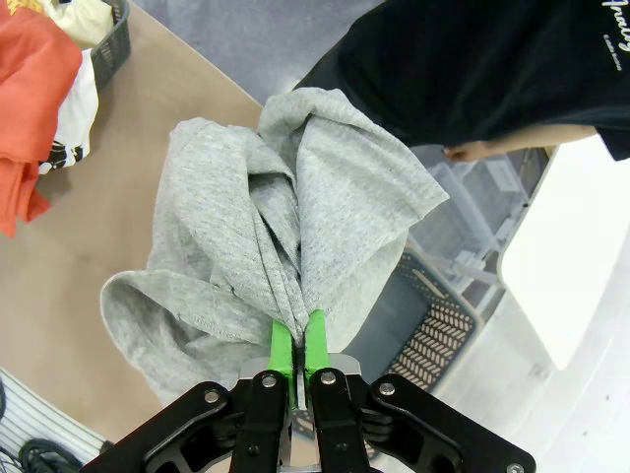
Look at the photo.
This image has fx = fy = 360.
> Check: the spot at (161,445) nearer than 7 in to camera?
Yes
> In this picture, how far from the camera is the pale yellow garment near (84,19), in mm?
Roughly 298 mm from the viewpoint.
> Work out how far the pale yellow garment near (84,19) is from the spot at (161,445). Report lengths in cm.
It's about 45.1 cm.
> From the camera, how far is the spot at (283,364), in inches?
It's 4.6 in away.
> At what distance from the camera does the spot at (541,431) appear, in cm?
About 121.5 cm from the camera.
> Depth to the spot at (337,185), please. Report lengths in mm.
163 mm from the camera.
